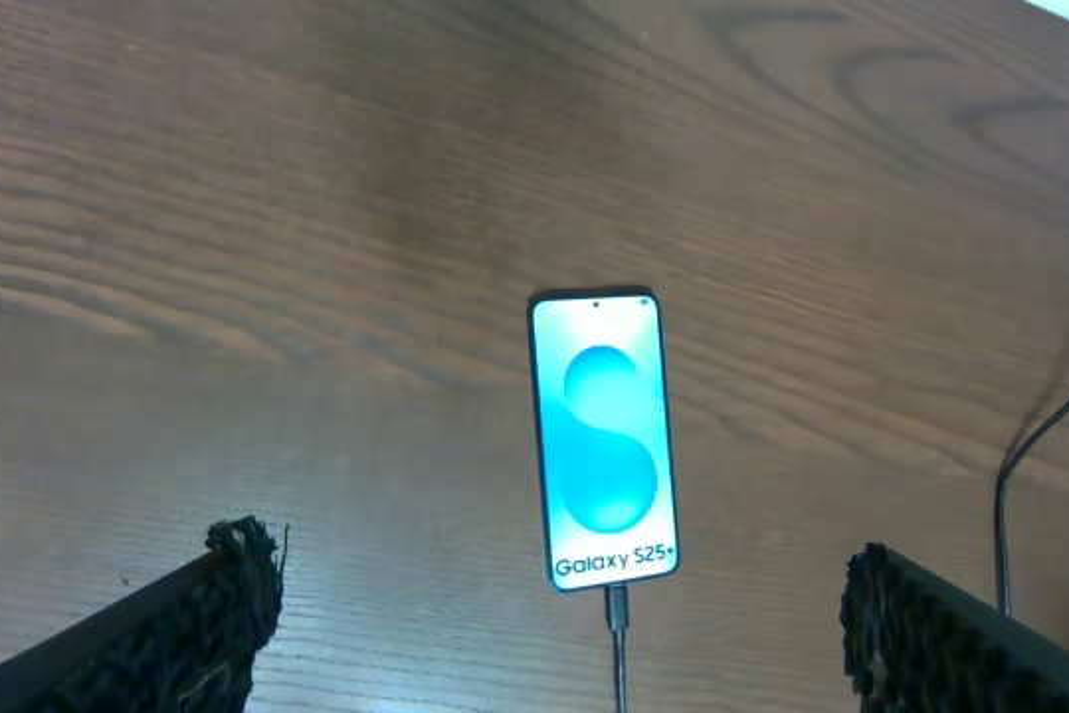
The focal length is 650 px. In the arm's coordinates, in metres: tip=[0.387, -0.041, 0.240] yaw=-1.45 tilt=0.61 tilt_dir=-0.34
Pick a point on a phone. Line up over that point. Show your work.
Phone: pixel (606, 440)
Where the gripper would land: (415, 462)
Error right in the picture ≈ 0.101 m
Error up in the picture ≈ 0.012 m
Picture right, in the arm's axes = (cos(yaw), sin(yaw)) = (cos(-1.45), sin(-1.45)) = (0.121, -0.993)
Picture up, in the arm's axes = (-sin(yaw), cos(yaw)) = (0.993, 0.121)
Move = error right × picture right + error up × picture up = 0.101 × (0.121, -0.993) + 0.012 × (0.993, 0.121) = (0.024, -0.099) m
New position = tip + move = (0.387, -0.041) + (0.024, -0.099) = (0.411, -0.140) m
Length of the move = √(0.024² + (-0.099)²) = 0.102 m
Already lined up (within 0.02 m)? 0.102 ≥ 0.02, so no
